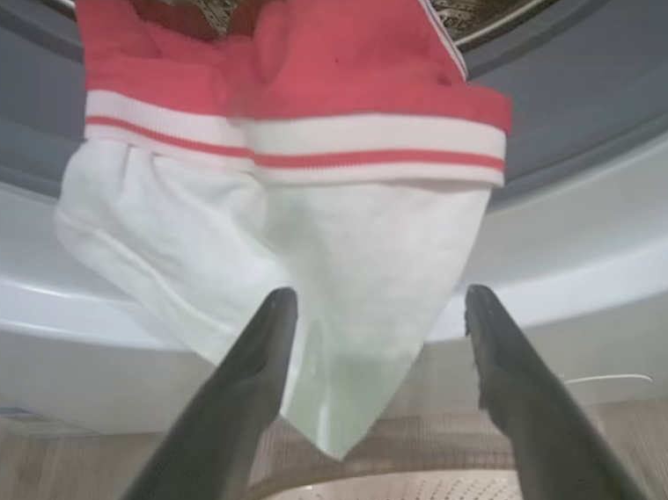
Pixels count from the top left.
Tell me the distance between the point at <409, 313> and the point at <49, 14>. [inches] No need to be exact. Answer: ~7 in
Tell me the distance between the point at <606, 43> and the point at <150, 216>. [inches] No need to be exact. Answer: ~6 in
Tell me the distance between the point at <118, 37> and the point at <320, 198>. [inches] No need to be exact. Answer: ~4 in
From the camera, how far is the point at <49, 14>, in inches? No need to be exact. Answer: ~7 in
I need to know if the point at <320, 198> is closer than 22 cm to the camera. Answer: Yes
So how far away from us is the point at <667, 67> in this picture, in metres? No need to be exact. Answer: ~0.11 m
